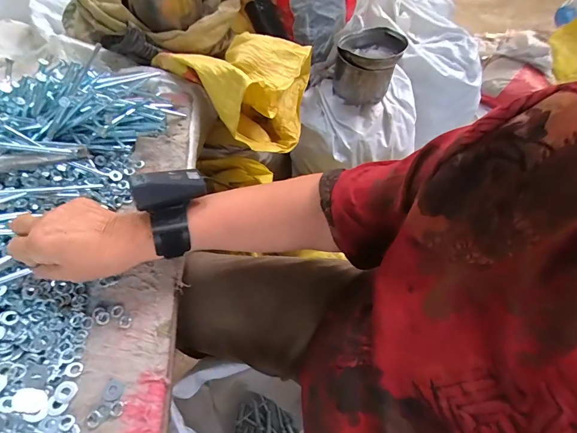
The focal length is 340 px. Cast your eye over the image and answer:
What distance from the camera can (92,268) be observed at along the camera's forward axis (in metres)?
0.336

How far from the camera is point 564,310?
181 millimetres

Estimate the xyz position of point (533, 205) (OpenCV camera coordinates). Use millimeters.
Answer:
(148, -7, 206)

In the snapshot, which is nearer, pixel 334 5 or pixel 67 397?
pixel 67 397

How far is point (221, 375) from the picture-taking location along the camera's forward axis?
1.571 feet

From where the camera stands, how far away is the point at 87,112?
1.465 feet

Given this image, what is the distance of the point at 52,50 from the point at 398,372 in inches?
27.85

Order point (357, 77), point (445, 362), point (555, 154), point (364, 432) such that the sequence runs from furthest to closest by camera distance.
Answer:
1. point (357, 77)
2. point (364, 432)
3. point (445, 362)
4. point (555, 154)

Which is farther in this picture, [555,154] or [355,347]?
[355,347]

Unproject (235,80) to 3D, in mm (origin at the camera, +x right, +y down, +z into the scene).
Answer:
(-79, -202, 507)

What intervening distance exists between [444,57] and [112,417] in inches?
43.84

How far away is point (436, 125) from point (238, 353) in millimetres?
1016

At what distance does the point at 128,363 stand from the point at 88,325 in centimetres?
6.4

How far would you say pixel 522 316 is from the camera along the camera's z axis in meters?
0.194

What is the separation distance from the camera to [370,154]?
0.784 meters

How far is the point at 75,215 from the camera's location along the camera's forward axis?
1.127 ft

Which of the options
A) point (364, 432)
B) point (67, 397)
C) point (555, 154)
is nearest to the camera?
point (555, 154)

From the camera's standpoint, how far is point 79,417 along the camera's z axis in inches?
12.62

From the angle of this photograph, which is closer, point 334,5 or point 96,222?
point 96,222

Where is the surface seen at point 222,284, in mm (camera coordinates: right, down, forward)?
(-86, 89, 442)

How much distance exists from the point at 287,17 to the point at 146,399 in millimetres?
819

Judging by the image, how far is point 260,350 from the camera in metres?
0.439

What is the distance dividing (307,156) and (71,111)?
1.651 ft
